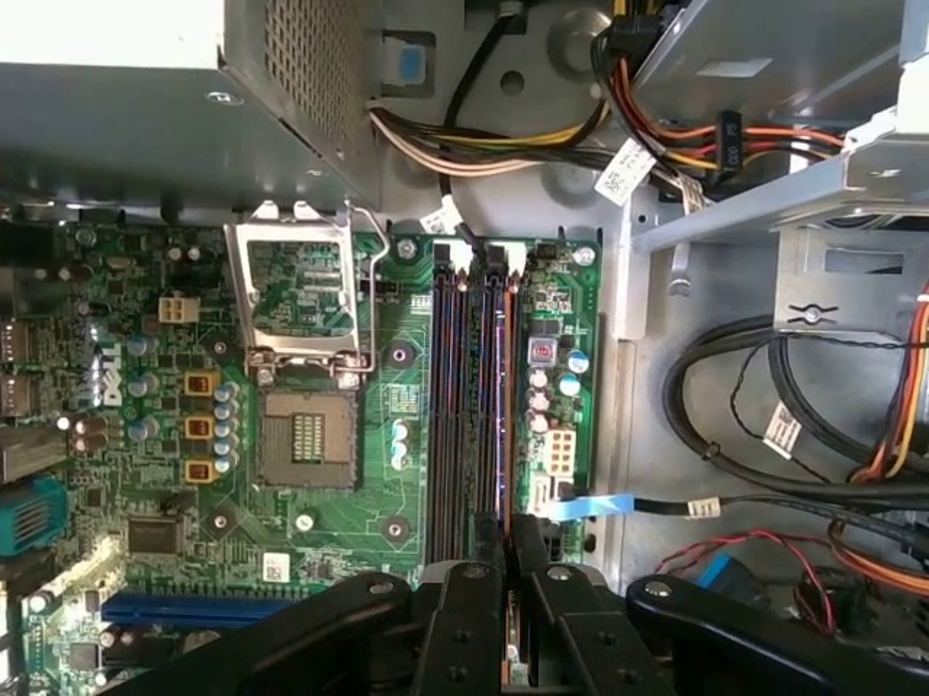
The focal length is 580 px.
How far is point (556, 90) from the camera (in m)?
0.24
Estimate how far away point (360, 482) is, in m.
0.24
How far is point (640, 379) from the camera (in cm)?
25.2
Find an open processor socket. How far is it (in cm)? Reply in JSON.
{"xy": [308, 437], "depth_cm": 24.1}
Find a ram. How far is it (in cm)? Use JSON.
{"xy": [504, 408], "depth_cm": 22.8}
